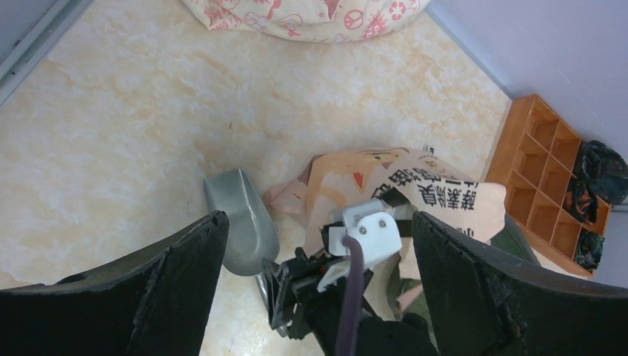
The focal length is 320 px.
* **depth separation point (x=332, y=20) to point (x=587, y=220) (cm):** 20.4
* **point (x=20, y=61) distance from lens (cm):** 35.4
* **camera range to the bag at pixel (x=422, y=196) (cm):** 32.9
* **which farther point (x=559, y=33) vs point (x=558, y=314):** point (x=559, y=33)
